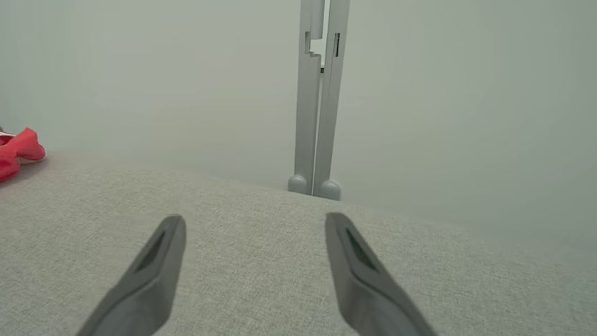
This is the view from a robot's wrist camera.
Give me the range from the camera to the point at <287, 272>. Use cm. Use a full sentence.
The z-distance from the camera to the point at <287, 272> is 26.2 cm.
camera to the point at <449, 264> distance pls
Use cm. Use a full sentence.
The camera is separated from the point at <449, 264> by 29.2 cm.
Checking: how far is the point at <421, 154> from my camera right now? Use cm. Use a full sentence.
The photo places the point at <421, 154> at a depth of 62.5 cm.
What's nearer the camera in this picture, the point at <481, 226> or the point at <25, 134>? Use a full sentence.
Comparing the point at <481, 226> and the point at <25, 134>, the smaller distance from the camera belongs to the point at <25, 134>.
